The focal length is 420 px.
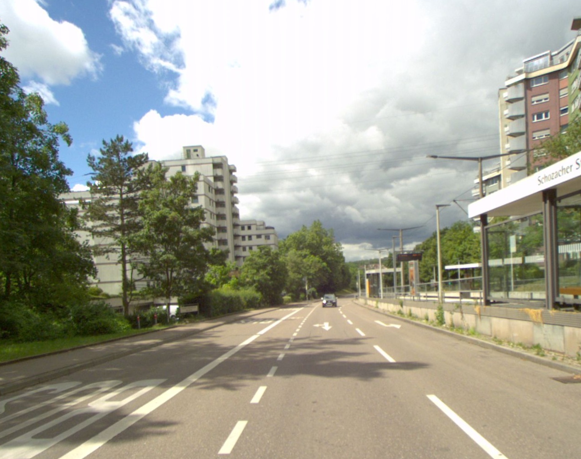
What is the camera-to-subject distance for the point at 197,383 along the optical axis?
7.96 meters

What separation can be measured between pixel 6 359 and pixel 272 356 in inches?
277

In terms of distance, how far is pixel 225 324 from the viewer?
23.5 m

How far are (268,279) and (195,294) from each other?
21.0m

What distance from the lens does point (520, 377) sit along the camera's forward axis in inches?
278

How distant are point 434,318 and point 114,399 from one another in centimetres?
1381

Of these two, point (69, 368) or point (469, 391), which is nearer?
point (469, 391)

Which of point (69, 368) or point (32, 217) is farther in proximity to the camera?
point (32, 217)

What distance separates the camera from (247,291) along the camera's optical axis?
4460cm

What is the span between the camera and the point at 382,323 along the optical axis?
20315 mm

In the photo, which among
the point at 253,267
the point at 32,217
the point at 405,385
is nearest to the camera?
the point at 405,385

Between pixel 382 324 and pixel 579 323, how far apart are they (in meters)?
13.1

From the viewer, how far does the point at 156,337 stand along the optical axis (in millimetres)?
17022

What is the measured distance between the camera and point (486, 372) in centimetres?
762

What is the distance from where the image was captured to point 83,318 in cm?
1943

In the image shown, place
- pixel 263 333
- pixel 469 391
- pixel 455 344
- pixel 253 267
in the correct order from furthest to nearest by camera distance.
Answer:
1. pixel 253 267
2. pixel 263 333
3. pixel 455 344
4. pixel 469 391

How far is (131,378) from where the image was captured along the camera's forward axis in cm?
882

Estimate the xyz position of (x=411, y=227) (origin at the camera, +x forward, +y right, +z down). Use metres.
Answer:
(55.39, 16.25, -0.07)

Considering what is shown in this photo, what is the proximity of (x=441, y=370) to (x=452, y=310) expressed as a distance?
7292mm

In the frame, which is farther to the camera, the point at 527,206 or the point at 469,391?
the point at 527,206

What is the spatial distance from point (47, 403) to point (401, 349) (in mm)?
8426

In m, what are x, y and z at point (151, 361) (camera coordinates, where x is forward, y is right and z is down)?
(11.08, -3.72, 3.59)

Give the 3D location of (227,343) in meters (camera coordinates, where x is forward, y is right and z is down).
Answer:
(14.81, -2.24, 4.13)
